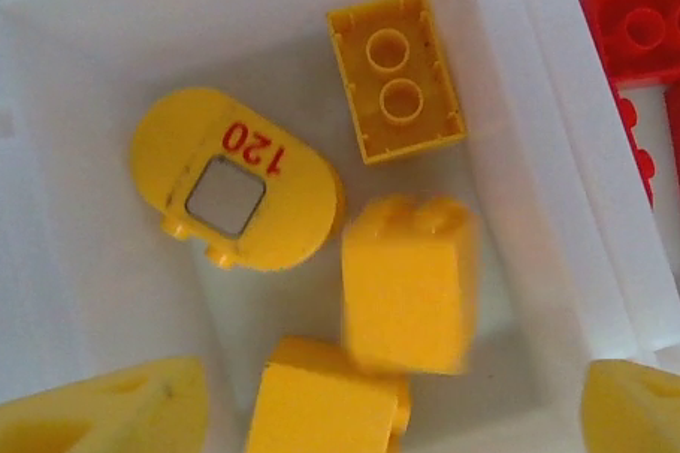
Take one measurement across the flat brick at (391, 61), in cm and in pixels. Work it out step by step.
True size ≈ 4.8 cm
Edges: (375, 0), (416, 152)
Size in pixels = √((416 − 375)² + (152 − 0)²) = 157 px
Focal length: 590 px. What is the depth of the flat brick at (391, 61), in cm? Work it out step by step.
Distance from the camera = focal length × true size / size in pixels = 590 × 4.8 / 157 = 18.0 cm
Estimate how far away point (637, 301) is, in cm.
12.2
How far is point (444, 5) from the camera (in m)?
0.160
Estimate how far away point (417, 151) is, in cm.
18.6
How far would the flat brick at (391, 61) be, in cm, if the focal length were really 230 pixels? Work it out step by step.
Distance from the camera = focal length × true size / size in pixels = 230 × 4.8 / 157 = 7.0 cm
